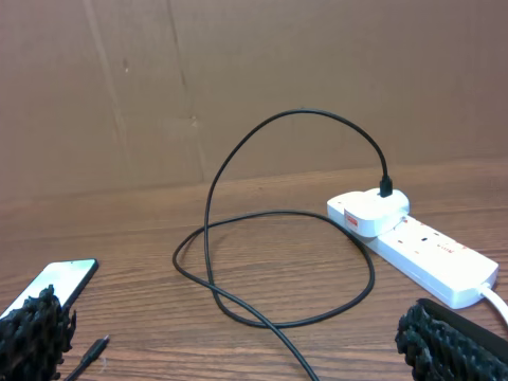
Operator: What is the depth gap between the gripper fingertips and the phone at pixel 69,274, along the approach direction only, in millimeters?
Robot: approx. 276 millimetres
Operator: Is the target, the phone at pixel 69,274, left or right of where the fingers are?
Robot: left
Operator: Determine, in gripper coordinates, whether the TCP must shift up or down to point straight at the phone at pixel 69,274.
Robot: down
